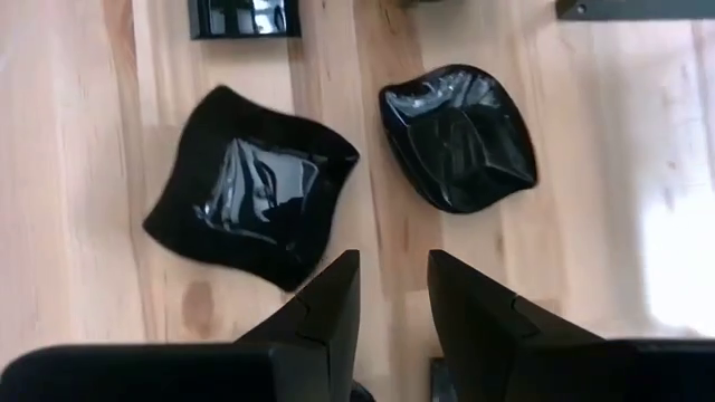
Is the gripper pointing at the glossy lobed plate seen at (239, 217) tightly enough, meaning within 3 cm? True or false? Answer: False
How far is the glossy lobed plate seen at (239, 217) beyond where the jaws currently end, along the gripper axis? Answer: 68 mm
